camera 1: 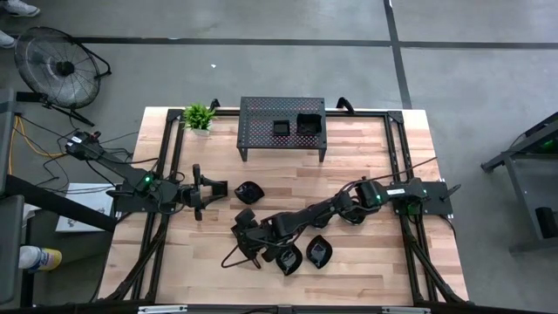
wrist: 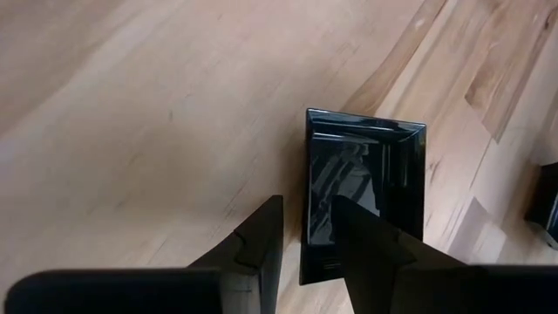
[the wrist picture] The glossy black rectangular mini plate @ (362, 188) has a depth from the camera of 0.128 meters.
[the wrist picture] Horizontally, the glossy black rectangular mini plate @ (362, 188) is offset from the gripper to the right.
